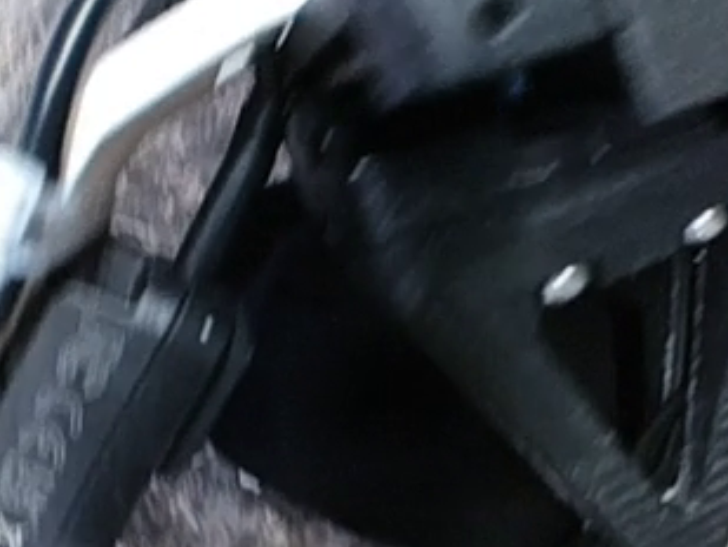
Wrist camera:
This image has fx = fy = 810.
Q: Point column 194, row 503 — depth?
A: approximately 0.179 m
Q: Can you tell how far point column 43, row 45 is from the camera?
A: approximately 0.302 m
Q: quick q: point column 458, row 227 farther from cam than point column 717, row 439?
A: no
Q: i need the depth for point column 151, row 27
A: approximately 0.080 m
